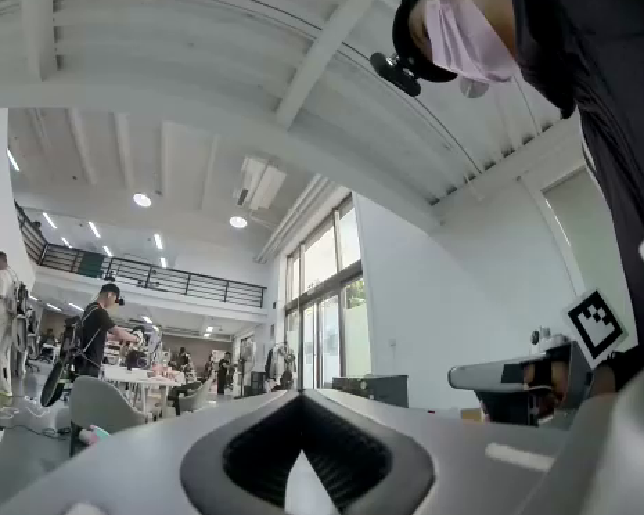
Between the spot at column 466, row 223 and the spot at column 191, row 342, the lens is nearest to the spot at column 466, row 223.
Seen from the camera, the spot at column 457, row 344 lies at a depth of 6.0 ft.
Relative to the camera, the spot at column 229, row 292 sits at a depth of 20.6 ft.
